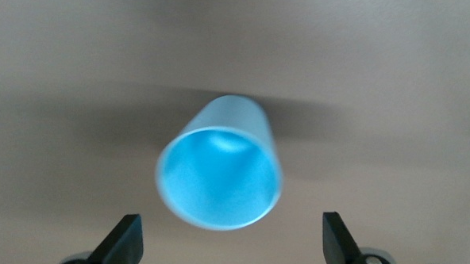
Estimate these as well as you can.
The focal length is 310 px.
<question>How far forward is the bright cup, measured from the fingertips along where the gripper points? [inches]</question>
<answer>roughly 3.4 inches</answer>
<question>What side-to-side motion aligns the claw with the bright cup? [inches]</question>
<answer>left by 0.7 inches</answer>
